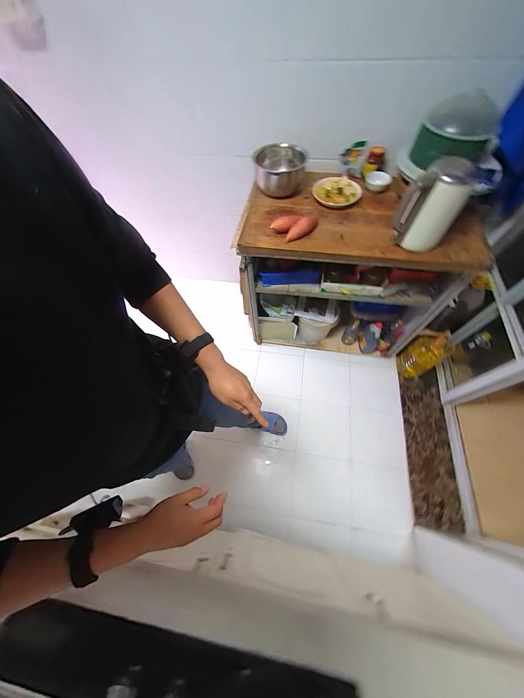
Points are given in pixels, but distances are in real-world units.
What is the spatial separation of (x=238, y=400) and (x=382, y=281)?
888 mm

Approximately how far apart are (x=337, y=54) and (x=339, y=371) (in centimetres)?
133.9

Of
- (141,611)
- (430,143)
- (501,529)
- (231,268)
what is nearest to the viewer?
(141,611)

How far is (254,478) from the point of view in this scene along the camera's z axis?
1289mm

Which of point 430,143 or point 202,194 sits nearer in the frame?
point 430,143

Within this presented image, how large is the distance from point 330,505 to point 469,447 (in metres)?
0.85

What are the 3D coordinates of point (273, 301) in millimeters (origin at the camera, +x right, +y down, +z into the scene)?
(70, -281, 1384)

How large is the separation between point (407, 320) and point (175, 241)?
1630 millimetres

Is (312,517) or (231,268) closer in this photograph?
(312,517)

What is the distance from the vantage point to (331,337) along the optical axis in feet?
5.10

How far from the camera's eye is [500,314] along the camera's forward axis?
1.11 m

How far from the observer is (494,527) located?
3.644 ft

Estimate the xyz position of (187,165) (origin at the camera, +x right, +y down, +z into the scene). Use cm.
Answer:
(-40.2, -99.8, 128.1)

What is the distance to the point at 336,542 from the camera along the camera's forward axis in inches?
43.14

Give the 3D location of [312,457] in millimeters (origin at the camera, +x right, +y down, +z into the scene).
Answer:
(273, 591, 1287)

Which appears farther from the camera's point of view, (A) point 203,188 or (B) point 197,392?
(A) point 203,188

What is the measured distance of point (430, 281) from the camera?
0.99 metres

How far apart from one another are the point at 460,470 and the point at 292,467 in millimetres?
847

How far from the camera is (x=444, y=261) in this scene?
827 millimetres

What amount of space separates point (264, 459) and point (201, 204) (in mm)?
1556

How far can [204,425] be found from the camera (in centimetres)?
59.1

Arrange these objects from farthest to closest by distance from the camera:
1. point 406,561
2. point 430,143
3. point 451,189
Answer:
1. point 406,561
2. point 430,143
3. point 451,189

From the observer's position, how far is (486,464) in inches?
48.90
